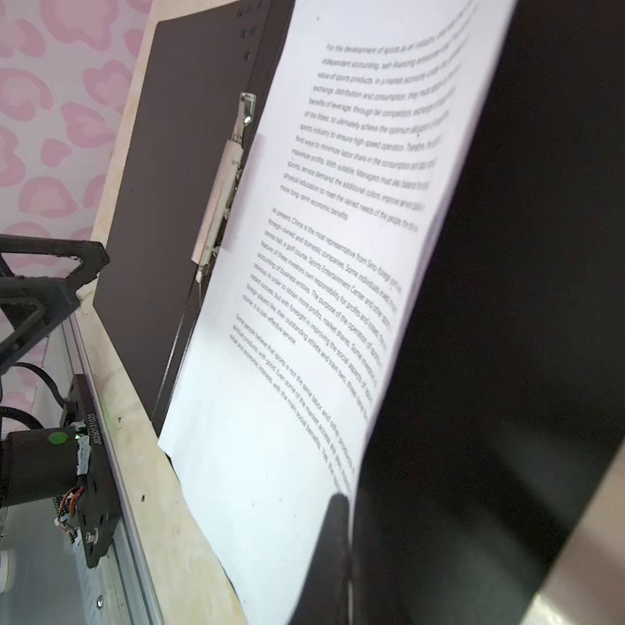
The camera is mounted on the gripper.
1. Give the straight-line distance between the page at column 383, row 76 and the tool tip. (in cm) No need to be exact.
16
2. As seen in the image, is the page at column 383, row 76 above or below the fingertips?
above
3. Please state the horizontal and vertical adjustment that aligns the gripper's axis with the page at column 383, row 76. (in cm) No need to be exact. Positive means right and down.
2, -11
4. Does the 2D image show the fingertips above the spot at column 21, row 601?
yes
